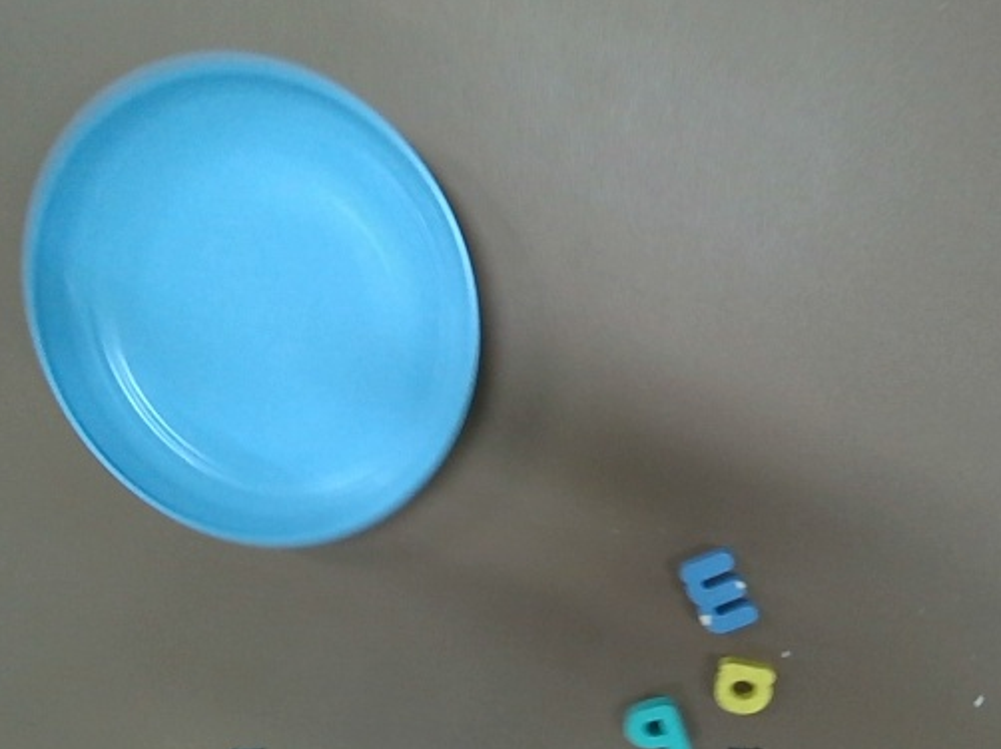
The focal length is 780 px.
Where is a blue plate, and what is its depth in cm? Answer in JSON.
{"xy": [252, 287], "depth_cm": 33.3}
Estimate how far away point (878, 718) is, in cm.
35.6
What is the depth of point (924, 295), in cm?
30.7
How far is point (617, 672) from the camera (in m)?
0.37
